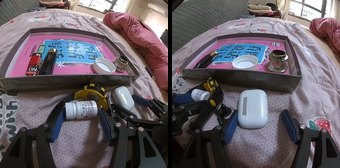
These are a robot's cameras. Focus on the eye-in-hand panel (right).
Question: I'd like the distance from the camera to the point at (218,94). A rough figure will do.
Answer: 11 centimetres

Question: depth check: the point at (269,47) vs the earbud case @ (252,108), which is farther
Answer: the point at (269,47)

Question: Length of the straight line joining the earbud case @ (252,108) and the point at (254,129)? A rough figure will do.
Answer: 3 centimetres

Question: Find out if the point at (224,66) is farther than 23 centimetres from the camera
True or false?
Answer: false

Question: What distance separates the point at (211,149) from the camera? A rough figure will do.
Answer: 7 centimetres

